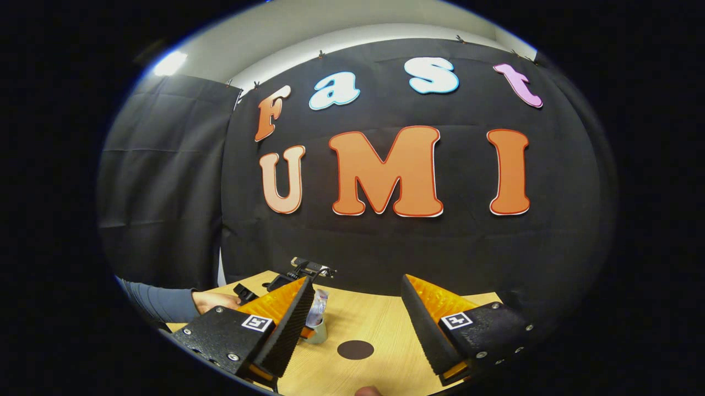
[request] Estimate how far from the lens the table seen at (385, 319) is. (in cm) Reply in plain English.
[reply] Depth: 43.2 cm.
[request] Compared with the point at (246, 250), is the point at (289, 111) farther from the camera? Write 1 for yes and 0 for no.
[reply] 0
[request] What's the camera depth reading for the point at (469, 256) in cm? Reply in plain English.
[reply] About 43.7 cm from the camera.
